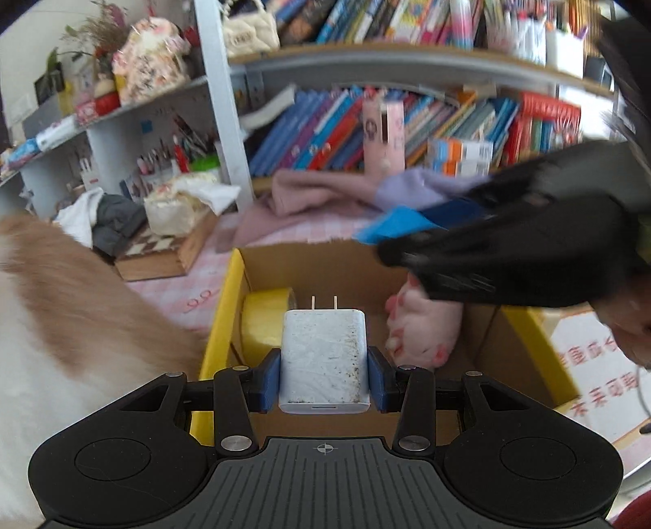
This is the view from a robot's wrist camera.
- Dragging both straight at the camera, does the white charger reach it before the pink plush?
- yes
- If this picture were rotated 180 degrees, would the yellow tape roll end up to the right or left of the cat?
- left
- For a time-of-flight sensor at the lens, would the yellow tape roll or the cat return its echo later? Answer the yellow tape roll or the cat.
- the yellow tape roll
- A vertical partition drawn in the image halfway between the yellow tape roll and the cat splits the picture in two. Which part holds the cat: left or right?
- left
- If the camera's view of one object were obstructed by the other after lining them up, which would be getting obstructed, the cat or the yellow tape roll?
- the yellow tape roll
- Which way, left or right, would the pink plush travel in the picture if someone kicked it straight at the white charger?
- left
